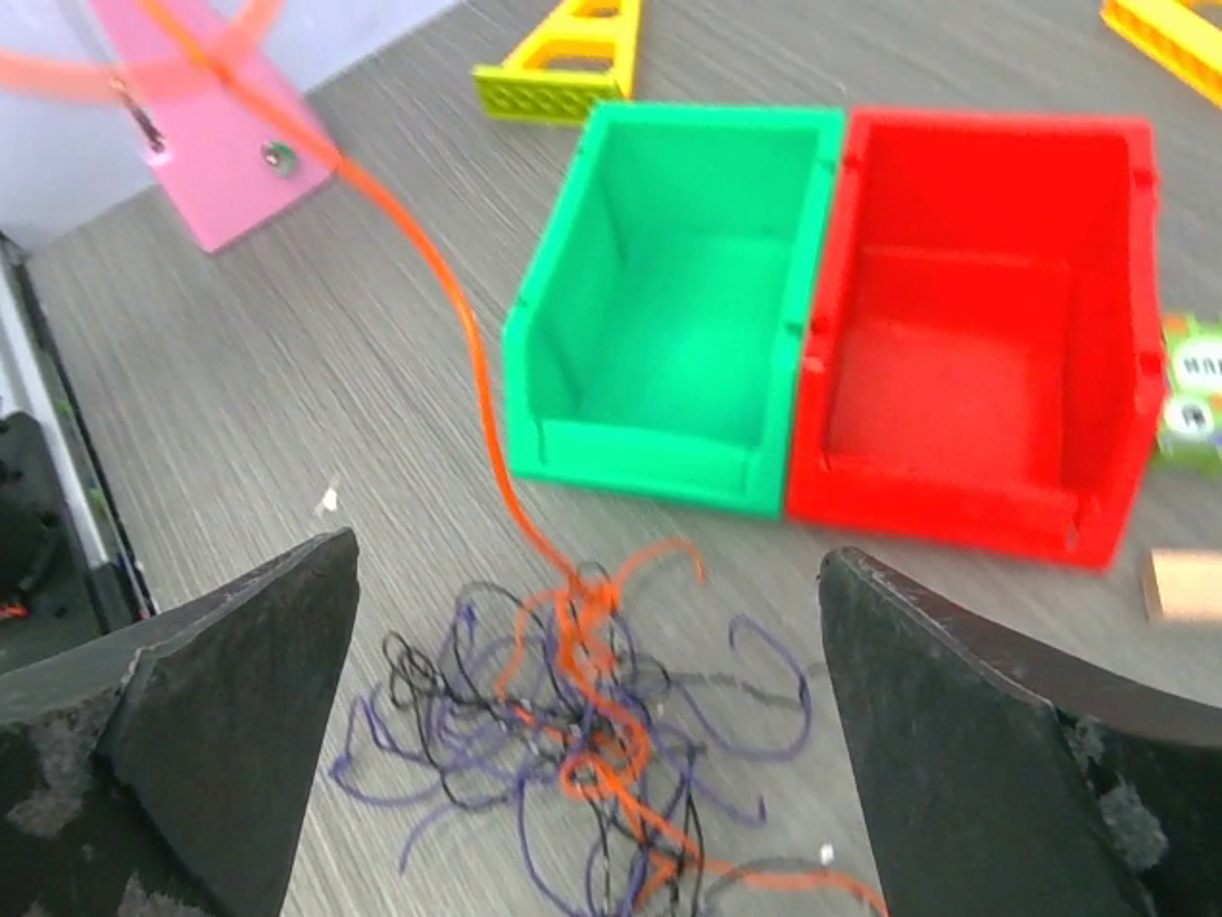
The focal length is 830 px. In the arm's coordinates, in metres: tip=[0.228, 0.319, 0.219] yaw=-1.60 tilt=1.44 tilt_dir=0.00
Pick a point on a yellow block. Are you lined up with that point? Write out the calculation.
Yellow block: pixel (531, 91)
Going straight down, the gripper lands at: (697, 782)
Gap right in the picture ≈ -0.077 m
Gap up in the picture ≈ 0.402 m
Picture right, in the arm's axes = (cos(yaw), sin(yaw)) = (cos(-1.60), sin(-1.60)) = (-0.029, -1.000)
Picture up, in the arm's axes = (-sin(yaw), cos(yaw)) = (1.000, -0.029)
Move = gap right × picture right + gap up × picture up = -0.077 × (-0.029, -1.000) + 0.402 × (1.000, -0.029) = (0.404, 0.065) m
Goal = tip + move = (0.228, 0.319) + (0.404, 0.065) = (0.632, 0.384) m
Distance to move = √(0.404² + 0.065²) = 0.409 m
Lined up (within 0.02 m)? 0.409 ≥ 0.02, so no
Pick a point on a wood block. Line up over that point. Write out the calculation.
Wood block: pixel (1209, 587)
Going straight down, the gripper lands at: (697, 782)
Gap right in the picture ≈ 0.195 m
Gap up in the picture ≈ 0.058 m
Picture right, in the arm's axes = (cos(yaw), sin(yaw)) = (cos(-1.60), sin(-1.60)) = (-0.029, -1.000)
Picture up, in the arm's axes = (-sin(yaw), cos(yaw)) = (1.000, -0.029)
Move = gap right × picture right + gap up × picture up = 0.195 × (-0.029, -1.000) + 0.058 × (1.000, -0.029) = (0.052, -0.197) m
Goal = tip + move = (0.228, 0.319) + (0.052, -0.197) = (0.280, 0.122) m
Distance to move = √(0.052² + (-0.197)²) = 0.204 m
Already lined up (within 0.02 m)? 0.204 ≥ 0.02, so no
